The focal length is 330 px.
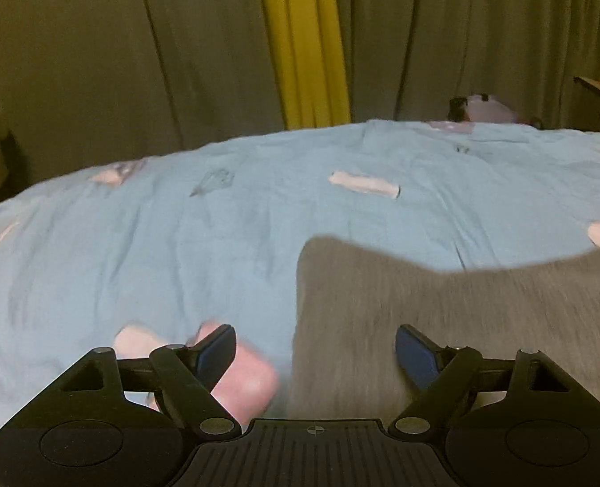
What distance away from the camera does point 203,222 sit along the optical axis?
354mm

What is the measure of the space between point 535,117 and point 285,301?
137.2cm

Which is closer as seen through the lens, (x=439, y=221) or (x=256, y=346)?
(x=256, y=346)

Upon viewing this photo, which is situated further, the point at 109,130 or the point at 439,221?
the point at 109,130

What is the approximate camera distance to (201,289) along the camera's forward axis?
290mm

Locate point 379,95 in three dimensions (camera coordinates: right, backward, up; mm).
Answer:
(278, -1073, 526)

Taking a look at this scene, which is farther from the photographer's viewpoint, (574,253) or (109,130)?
(109,130)

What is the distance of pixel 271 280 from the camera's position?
0.290 meters

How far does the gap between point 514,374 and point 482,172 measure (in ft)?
1.235

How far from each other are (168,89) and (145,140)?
22.5 centimetres

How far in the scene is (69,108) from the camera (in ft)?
3.269

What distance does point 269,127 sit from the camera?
1.103 meters

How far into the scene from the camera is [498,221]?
31.0 cm

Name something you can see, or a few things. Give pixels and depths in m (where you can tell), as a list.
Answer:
- yellow strip (304, 41): 0.899 m
- light blue bed sheet (179, 245): 0.334 m
- grey knit pants (468, 311)

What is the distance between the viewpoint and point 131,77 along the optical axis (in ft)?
3.165

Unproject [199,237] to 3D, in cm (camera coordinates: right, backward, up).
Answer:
(-10.5, -33.9, 0.7)

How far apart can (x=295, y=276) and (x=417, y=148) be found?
10.60 inches

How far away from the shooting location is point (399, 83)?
1038 millimetres
